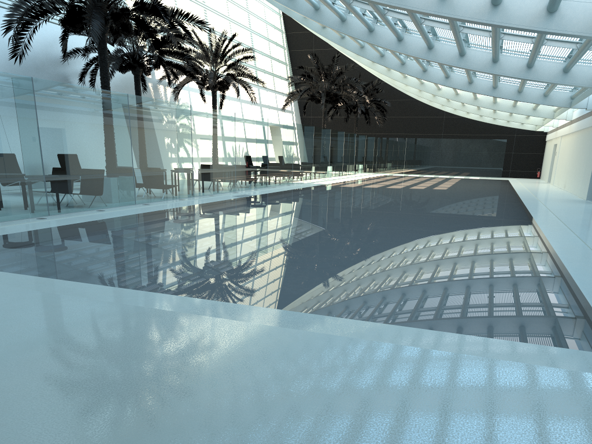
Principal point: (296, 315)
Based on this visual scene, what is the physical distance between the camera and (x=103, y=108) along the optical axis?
37.9 feet

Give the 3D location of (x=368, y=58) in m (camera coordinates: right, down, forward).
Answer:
(3.07, -10.89, 21.31)

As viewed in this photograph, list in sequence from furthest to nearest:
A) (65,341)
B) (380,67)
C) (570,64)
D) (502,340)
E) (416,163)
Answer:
(416,163)
(380,67)
(570,64)
(502,340)
(65,341)

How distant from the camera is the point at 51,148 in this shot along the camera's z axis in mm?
10353

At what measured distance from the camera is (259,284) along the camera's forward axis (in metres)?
5.72

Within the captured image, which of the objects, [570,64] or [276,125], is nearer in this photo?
[570,64]

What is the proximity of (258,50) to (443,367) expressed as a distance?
1451 inches

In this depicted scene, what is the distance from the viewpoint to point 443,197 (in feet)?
60.8

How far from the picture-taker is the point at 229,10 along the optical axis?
31.5 metres

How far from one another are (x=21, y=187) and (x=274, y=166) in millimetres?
12698

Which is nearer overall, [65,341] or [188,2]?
[65,341]

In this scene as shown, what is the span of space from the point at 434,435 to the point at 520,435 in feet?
1.50

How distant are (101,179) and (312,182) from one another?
14331mm

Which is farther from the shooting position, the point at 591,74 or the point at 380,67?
the point at 380,67

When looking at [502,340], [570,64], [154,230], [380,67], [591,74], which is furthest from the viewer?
[380,67]

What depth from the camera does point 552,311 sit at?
4975 mm

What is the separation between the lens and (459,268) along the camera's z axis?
6782mm

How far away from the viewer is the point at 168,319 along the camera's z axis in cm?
431

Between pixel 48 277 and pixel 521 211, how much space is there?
41.7ft

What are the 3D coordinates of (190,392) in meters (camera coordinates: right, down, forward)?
(-0.63, 0.46, 3.02)

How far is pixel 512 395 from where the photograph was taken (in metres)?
3.08

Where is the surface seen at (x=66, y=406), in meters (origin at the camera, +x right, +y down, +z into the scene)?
(-1.29, 0.51, 2.82)

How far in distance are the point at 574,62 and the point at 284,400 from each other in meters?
13.7
